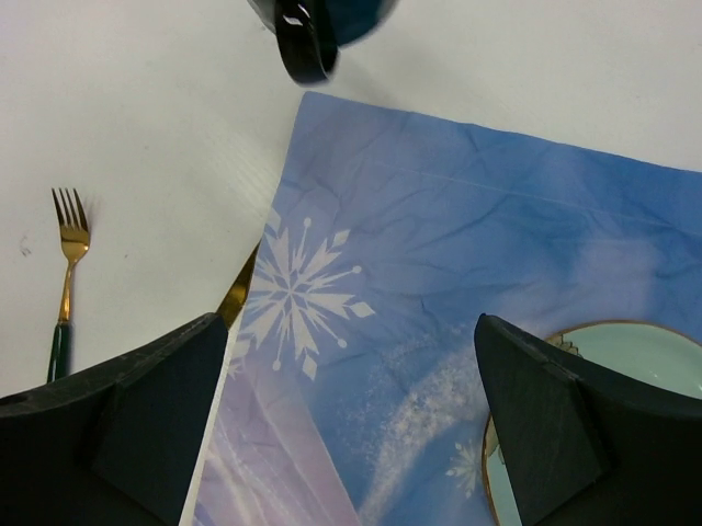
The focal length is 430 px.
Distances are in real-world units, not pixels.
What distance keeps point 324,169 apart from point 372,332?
135mm

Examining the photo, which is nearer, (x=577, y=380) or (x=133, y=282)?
(x=577, y=380)

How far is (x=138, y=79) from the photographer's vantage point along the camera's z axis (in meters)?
0.37

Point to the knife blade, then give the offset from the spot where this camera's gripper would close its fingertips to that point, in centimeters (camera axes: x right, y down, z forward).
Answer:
[236, 292], offset (-8.7, 0.3, 19.0)

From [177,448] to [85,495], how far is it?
37 millimetres

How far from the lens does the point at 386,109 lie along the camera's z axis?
0.35 metres

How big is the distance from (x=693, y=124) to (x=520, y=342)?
35.7cm

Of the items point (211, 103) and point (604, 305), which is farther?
point (211, 103)

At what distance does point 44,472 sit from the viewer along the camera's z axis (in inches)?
2.47

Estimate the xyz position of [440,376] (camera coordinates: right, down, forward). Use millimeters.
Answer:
(70, 86, 323)

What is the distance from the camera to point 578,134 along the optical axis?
1.135 ft

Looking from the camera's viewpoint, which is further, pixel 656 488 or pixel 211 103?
pixel 211 103

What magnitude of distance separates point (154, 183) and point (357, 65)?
195 mm

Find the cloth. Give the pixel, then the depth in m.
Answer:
[439,252], 0.336 m

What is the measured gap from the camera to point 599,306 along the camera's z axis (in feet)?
1.07

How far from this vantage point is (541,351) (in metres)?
0.10

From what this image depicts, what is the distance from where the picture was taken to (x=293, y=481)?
31.8 cm

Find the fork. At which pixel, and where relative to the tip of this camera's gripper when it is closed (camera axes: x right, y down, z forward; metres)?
(66, 275), offset (-0.226, -0.009, 0.195)

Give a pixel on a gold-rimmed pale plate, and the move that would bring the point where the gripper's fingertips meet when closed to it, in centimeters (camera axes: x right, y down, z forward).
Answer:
(641, 353), offset (22.0, 4.8, 17.0)

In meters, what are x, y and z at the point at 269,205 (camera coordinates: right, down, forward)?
(-0.063, -0.045, 0.348)

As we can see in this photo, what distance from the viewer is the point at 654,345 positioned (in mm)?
317
